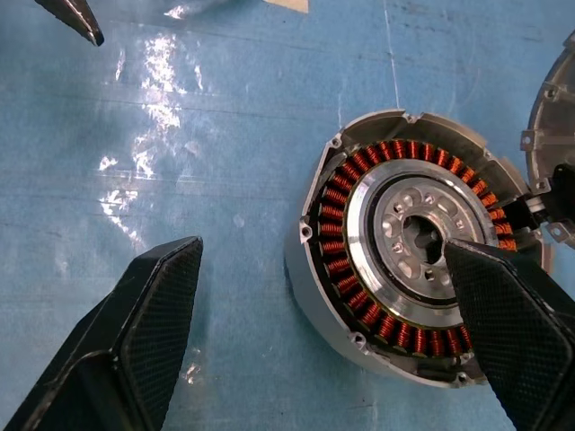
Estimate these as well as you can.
Prompt: Of point (211, 386) and point (422, 145), which one is farther from the camera?
Response: Point (422, 145).

Prompt: Give me the depth of point (496, 360).
Response: 0.076 m.

Prompt: Measure point (422, 145) to the motor housing at (360, 268), straight line.
Response: 0.060 m.

Prompt: Which is farther from the spot the photo was taken from, the motor housing at (360, 268) or point (266, 95)?
Response: Point (266, 95).

Prompt: Could you check if point (302, 354) is closer to the camera than 0.08 m? (yes/no)
Response: No.

